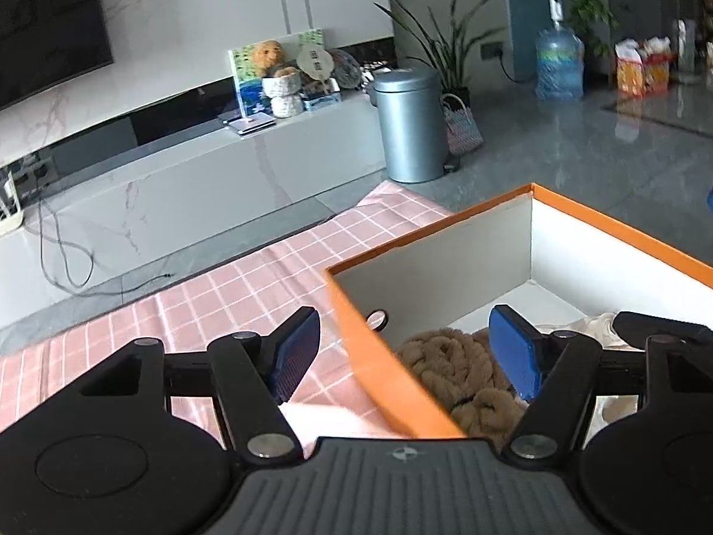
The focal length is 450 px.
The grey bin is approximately 23.2 cm in width.
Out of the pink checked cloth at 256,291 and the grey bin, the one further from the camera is the grey bin.
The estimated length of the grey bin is 42.8 cm.
